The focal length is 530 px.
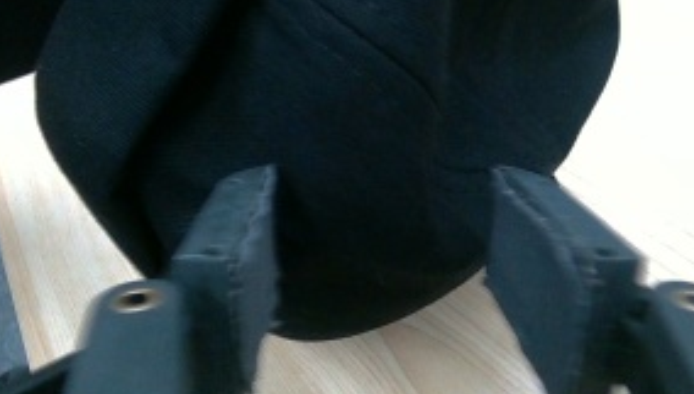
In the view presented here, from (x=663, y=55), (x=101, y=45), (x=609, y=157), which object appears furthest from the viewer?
(x=663, y=55)

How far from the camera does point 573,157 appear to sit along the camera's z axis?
0.284 meters

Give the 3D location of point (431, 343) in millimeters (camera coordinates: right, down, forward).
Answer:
(33, 57, 212)

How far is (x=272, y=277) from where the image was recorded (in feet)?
0.305

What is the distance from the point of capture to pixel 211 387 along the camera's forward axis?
0.076 metres

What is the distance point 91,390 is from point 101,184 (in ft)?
0.287

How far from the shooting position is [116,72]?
12.3 centimetres

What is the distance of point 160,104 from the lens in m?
0.120

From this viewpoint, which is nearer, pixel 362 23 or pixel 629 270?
pixel 629 270

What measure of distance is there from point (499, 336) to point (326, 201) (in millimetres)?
122

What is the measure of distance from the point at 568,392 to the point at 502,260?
2.5 cm

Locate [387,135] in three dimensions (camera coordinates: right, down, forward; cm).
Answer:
(0.9, -1.3, 11.4)

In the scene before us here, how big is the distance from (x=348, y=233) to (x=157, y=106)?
53 millimetres

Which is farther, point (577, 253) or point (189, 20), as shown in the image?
point (189, 20)

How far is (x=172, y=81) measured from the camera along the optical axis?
11.7 centimetres

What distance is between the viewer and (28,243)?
272 millimetres

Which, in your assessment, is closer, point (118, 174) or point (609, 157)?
point (118, 174)

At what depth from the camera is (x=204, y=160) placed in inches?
5.01

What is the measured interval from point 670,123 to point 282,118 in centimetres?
26.5

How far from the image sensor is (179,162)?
0.129 metres

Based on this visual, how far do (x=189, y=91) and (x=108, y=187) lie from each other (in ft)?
0.105

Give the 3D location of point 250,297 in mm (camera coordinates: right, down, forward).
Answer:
(-14, 15, 78)

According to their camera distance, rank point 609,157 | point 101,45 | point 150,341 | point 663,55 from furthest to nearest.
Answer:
point 663,55
point 609,157
point 101,45
point 150,341
